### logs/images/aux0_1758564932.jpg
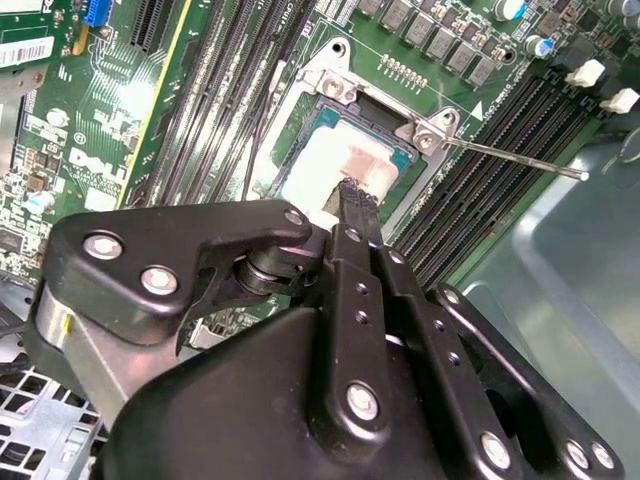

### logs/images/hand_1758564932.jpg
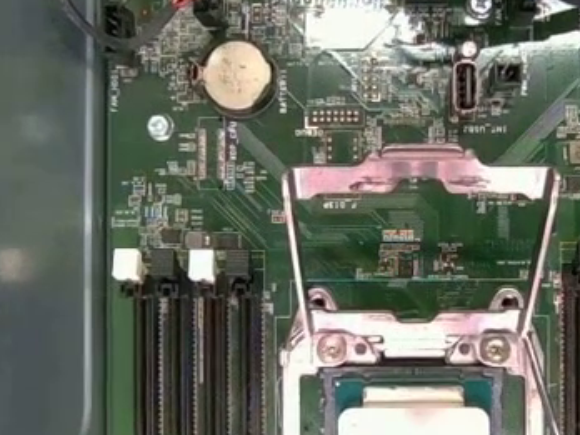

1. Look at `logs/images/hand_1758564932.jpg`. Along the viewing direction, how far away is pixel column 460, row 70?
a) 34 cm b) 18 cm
b
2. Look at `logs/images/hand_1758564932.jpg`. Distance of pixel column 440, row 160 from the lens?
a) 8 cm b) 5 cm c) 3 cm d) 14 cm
d
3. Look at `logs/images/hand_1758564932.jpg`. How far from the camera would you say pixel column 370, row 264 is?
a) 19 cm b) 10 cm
a
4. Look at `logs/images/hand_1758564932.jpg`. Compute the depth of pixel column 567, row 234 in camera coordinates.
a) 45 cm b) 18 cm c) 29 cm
b
